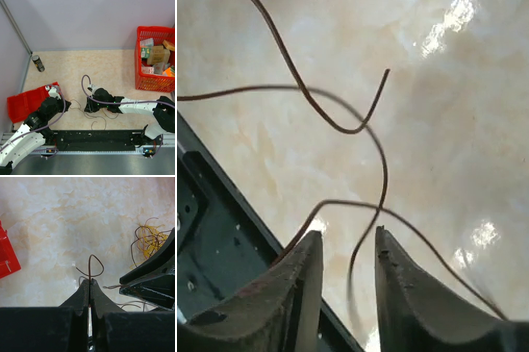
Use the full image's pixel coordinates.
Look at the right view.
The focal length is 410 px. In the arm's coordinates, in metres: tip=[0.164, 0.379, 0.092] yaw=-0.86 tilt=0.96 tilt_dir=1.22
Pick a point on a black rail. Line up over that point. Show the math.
Black rail: at (183, 201)
Spot straight below the gripper: (436, 212)
Error right in the image ~ -0.211 m
Error up in the image ~ -0.010 m, after correcting for the viewing angle (in raw pixels, the point is above the landing spot)
Image right, in the arm's axes = (cos(yaw), sin(yaw)) = (cos(-0.86), sin(-0.86)) = (0.652, -0.758)
Image up, in the arm's axes = (-sin(yaw), cos(yaw)) = (0.758, 0.652)
Move = error right * image right + error up * image up = -0.211 * (0.652, -0.758) + (-0.010) * (0.758, 0.652) = (-0.145, 0.153) m
New position = tip + move = (0.164, 0.379) + (-0.145, 0.153) = (0.019, 0.532) m
Distance to move = sqrt((-0.145)**2 + 0.153**2) = 0.211 m
Lined up before moving (within 0.02 m)? 0.211 >= 0.02, so no
